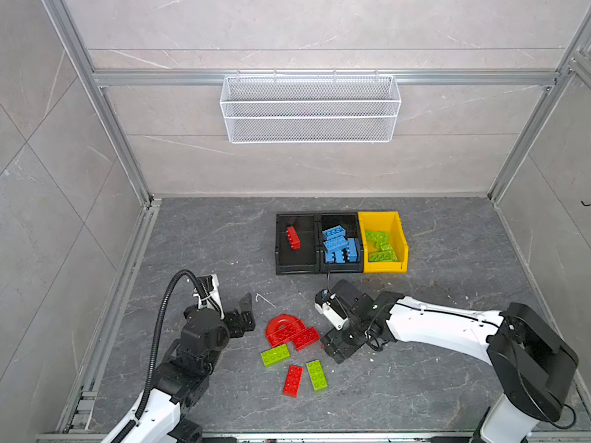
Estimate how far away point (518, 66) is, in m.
0.94
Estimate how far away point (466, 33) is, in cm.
87.5
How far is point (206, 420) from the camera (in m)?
0.80
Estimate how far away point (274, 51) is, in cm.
89.7
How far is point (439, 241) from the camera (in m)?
1.12
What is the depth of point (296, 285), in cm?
101.8
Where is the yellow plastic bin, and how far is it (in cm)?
(384, 241), 110.6 cm
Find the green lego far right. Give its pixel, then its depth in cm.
(378, 239), 109.4 cm
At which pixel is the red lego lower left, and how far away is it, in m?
(293, 380), 0.837 m
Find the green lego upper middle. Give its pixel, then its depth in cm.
(384, 253), 105.5 cm
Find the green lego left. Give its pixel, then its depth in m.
(276, 354), 0.874 m
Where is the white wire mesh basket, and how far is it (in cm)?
(248, 115), 95.6 cm
